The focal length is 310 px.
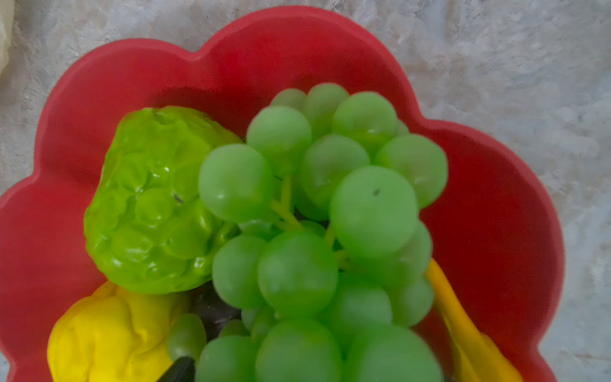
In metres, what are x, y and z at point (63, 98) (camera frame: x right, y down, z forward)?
(-0.099, -0.035, 0.129)

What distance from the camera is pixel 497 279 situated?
0.122 meters

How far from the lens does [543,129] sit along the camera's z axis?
14.8cm

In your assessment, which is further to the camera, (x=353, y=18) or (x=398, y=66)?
(x=353, y=18)

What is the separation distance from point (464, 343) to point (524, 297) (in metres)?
0.028

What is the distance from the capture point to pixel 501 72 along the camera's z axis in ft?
0.488

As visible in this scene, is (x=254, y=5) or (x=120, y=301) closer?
(x=120, y=301)

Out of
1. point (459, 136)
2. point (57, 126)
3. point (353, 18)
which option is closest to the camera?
point (459, 136)

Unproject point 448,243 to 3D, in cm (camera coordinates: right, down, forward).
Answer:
(6.4, 2.2, 13.6)

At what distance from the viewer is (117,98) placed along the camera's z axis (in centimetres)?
13.5

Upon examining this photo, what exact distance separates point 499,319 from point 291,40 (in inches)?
5.14

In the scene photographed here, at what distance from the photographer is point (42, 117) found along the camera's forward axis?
131mm

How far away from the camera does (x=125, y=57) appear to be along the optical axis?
0.413 feet

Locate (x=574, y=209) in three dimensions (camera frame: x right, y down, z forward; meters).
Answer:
(0.132, 0.009, 0.149)

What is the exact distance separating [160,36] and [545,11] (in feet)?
0.638

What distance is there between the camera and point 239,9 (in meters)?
0.166

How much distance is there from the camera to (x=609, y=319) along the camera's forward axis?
15.1cm

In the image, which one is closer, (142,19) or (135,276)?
(135,276)

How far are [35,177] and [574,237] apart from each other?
254 mm

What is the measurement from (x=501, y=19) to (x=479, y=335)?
134 mm

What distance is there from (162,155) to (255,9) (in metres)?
0.099

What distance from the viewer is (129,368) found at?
0.118 m

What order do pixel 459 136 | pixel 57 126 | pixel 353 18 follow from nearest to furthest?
pixel 459 136 → pixel 57 126 → pixel 353 18
